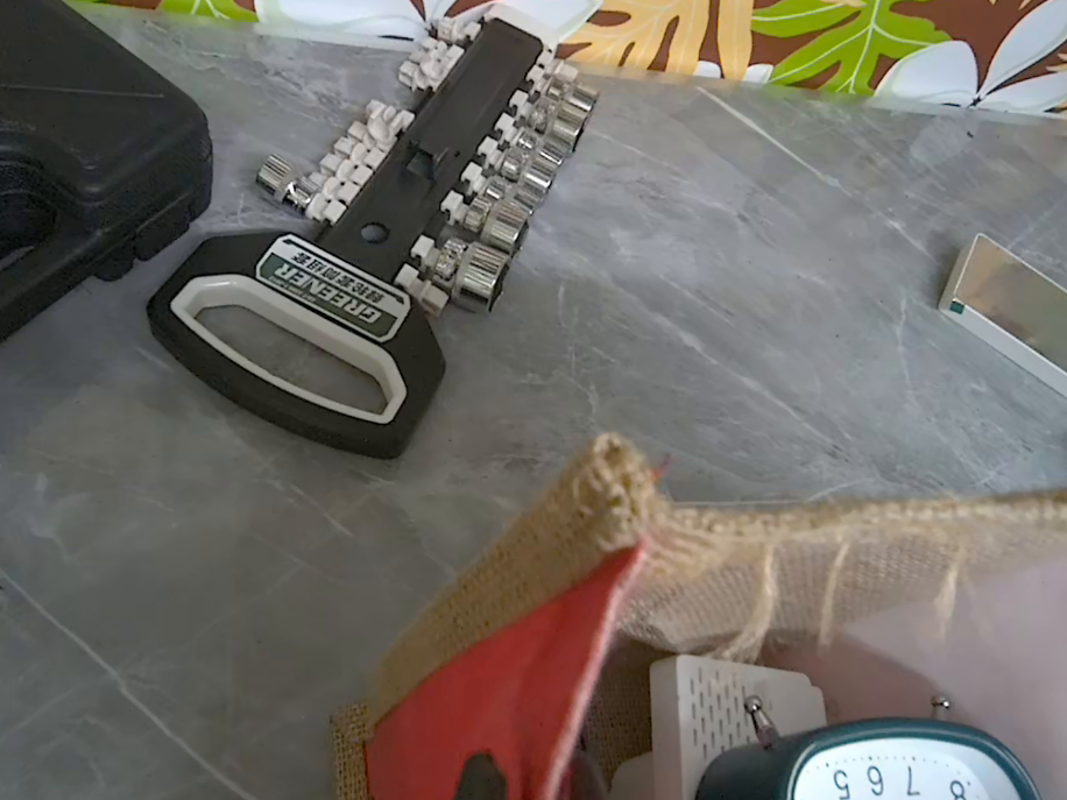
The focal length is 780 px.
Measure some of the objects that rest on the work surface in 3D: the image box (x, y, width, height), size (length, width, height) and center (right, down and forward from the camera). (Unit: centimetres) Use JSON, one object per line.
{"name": "socket wrench set", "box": [149, 19, 447, 439], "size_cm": [29.1, 12.6, 2.1], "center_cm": [-6.4, -10.4, 42.1]}

